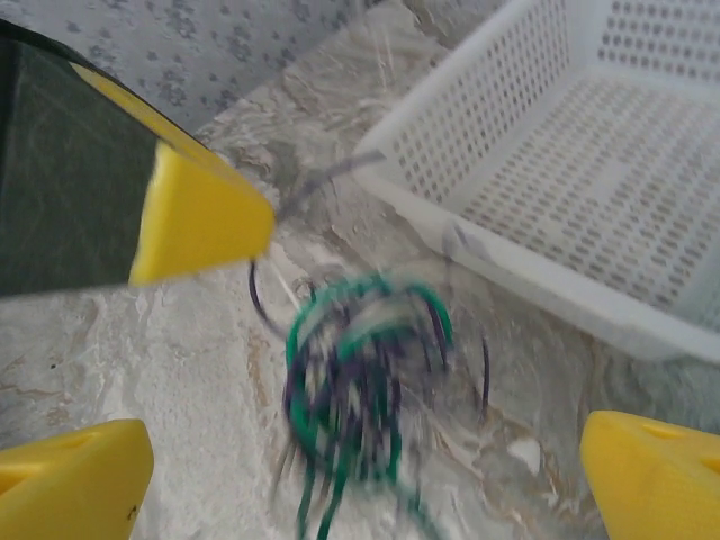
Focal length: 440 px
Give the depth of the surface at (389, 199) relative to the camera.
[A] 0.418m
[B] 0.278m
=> B
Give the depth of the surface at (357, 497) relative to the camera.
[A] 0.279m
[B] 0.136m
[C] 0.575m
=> A
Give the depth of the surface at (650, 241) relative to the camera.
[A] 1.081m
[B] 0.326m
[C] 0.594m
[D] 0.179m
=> B
